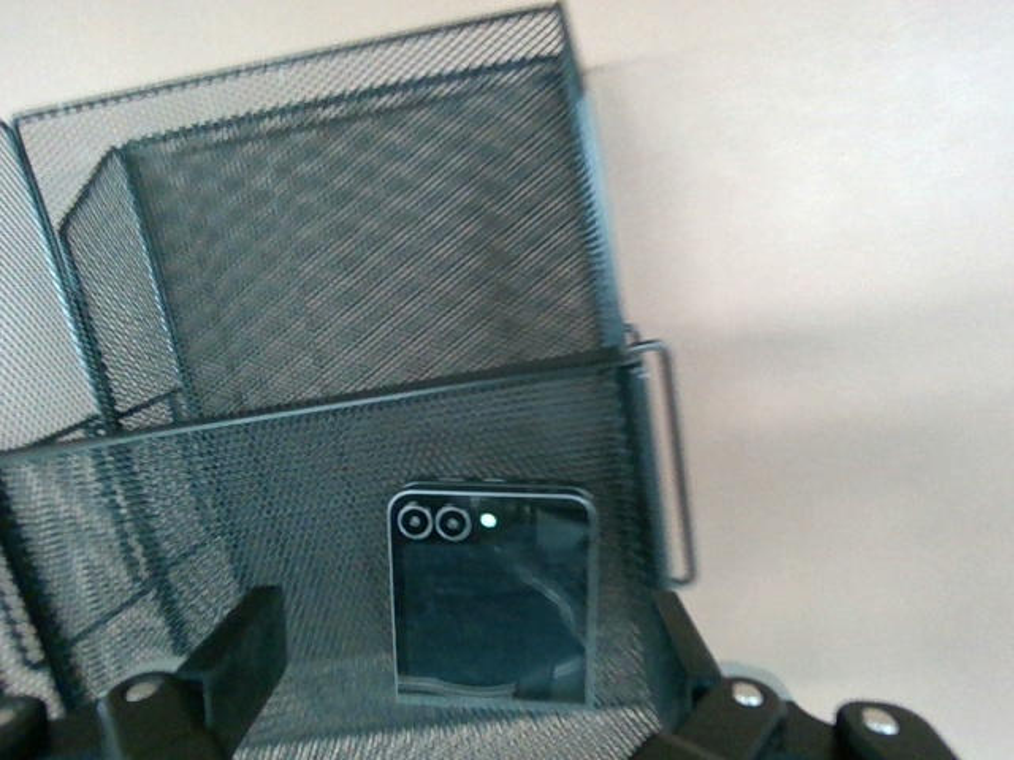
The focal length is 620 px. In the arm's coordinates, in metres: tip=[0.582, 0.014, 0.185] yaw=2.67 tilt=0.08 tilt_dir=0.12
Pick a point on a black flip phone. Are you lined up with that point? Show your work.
Black flip phone: pixel (493, 594)
Spot straight below the gripper: (487, 533)
Offset right in the image ≈ 0.002 m
Offset up in the image ≈ -0.023 m
Image right, in the arm's axes = (cos(yaw), sin(yaw)) = (cos(2.67), sin(2.67)) = (-0.891, 0.454)
Image up, in the arm's axes = (-sin(yaw), cos(yaw)) = (-0.454, -0.891)
Move = offset right × image right + offset up × image up = 0.002 × (-0.891, 0.454) + (-0.023) × (-0.454, -0.891) = (0.009, 0.021) m
Target = tip + move = (0.582, 0.014) + (0.009, 0.021) = (0.591, 0.035) m
Length of the move = √(0.009² + 0.021²) = 0.023 m
Lined up (within 0.02 m)? 0.023 ≥ 0.02, so no
